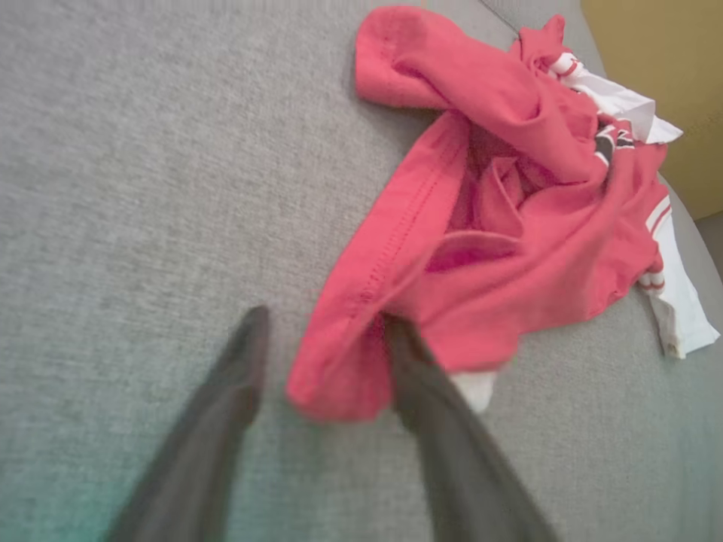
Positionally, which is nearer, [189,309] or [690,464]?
[189,309]

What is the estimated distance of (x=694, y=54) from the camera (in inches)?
25.22

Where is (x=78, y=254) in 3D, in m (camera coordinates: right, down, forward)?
(-0.066, -0.004, 0.080)

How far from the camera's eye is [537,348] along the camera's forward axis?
0.564 feet

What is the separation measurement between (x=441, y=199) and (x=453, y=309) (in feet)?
0.15

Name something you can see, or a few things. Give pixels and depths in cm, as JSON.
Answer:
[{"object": "garment", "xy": [520, 248], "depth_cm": 13.6}]

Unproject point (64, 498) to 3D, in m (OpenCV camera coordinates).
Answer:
(-0.062, 0.048, 0.067)

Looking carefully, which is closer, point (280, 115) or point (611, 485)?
point (280, 115)

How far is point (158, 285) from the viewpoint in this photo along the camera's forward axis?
0.289ft

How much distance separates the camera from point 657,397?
0.24 meters

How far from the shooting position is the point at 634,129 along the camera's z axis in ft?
0.91

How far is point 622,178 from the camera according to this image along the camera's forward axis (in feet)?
0.62

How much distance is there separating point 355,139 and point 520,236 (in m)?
0.07

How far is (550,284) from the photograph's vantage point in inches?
5.46

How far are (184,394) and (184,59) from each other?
101 millimetres

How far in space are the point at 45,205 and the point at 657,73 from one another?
904mm

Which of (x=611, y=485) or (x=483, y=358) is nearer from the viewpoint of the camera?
(x=483, y=358)

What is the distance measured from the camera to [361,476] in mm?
108
